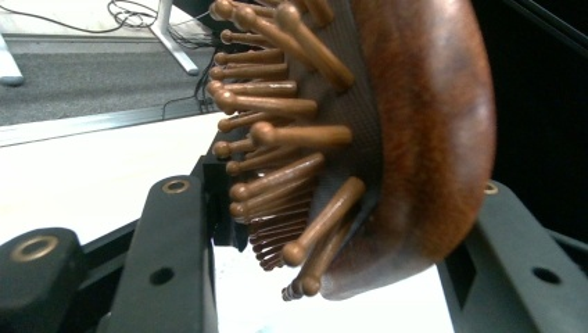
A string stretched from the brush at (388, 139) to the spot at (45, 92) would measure 1501 millimetres.
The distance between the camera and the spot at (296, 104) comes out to 81 millimetres.
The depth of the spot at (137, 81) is 1452 millimetres.
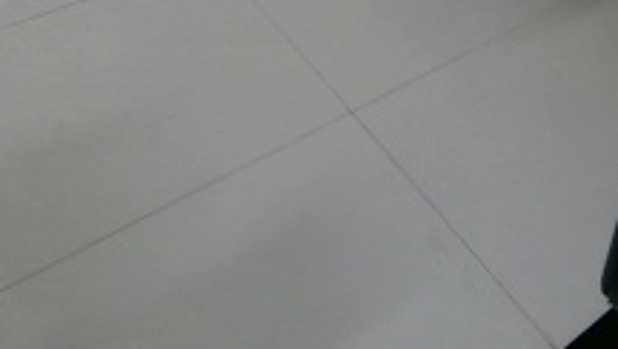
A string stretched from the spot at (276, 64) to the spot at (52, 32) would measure 83 millimetres.
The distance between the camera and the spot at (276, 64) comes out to 241 millimetres.
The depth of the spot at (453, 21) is 276 millimetres.
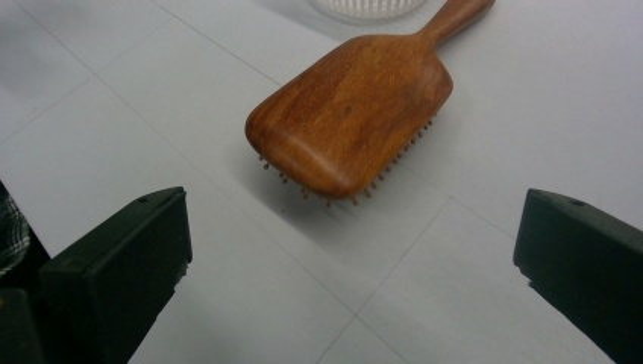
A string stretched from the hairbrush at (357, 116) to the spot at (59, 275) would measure 150 millimetres.
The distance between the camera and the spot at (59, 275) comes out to 55 millimetres.
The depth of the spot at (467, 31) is 265 millimetres.
